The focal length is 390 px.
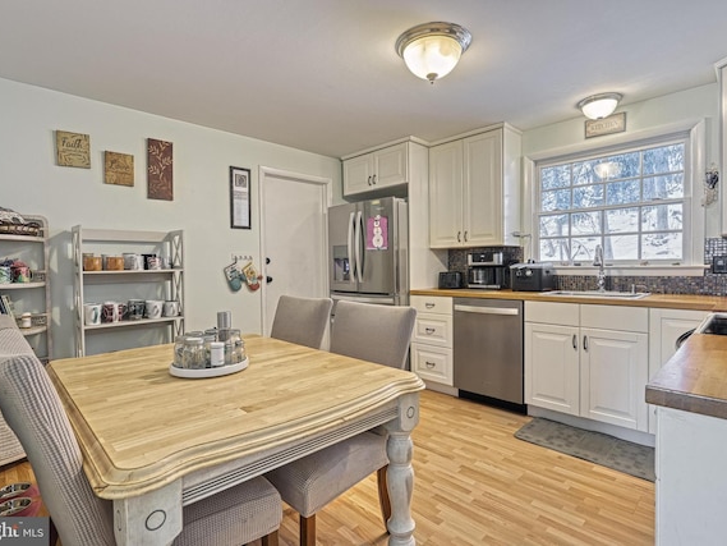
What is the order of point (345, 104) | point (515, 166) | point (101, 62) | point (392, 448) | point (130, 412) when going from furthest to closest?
1. point (515, 166)
2. point (345, 104)
3. point (101, 62)
4. point (392, 448)
5. point (130, 412)

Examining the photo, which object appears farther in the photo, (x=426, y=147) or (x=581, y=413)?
(x=426, y=147)

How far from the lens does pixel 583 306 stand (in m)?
2.48

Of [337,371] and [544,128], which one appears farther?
[544,128]

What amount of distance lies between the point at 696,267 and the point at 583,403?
117 centimetres

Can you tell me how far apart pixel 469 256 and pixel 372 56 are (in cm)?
199

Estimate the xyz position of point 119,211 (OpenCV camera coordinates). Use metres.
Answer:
(-1.72, -0.43, 2.77)

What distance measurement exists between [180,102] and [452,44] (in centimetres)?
187

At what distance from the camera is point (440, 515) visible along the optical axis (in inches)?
67.6

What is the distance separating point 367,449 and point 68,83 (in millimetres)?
2744

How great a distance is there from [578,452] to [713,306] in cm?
107

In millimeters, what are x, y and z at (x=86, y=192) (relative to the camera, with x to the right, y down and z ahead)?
(-1858, -541, 2636)

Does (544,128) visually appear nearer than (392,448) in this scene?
No

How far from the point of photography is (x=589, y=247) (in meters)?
3.06

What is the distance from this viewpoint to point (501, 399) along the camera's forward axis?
2.92m

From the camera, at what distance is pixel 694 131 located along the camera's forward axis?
2.50m

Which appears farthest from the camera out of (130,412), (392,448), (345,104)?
(345,104)

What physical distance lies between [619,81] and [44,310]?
385 cm

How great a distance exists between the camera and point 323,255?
406 cm

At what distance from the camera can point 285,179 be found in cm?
375

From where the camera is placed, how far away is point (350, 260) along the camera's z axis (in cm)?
366

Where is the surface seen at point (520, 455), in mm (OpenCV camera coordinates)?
(907, 1053, 2227)

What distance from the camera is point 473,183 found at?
3.31 m
